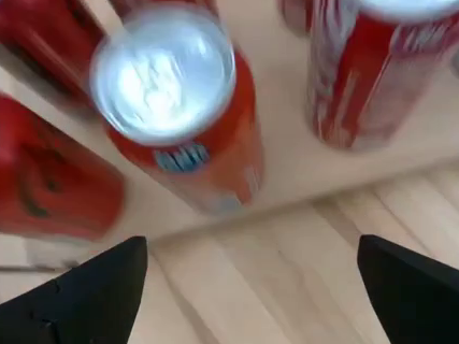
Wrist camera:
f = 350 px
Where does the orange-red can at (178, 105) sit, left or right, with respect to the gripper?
Left
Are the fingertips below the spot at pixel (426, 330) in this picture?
No
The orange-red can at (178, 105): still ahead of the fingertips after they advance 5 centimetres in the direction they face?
No
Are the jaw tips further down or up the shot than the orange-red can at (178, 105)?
Down
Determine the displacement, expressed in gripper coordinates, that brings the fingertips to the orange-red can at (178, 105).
2.7 centimetres to the left, 3.8 centimetres up, 3.7 centimetres forward
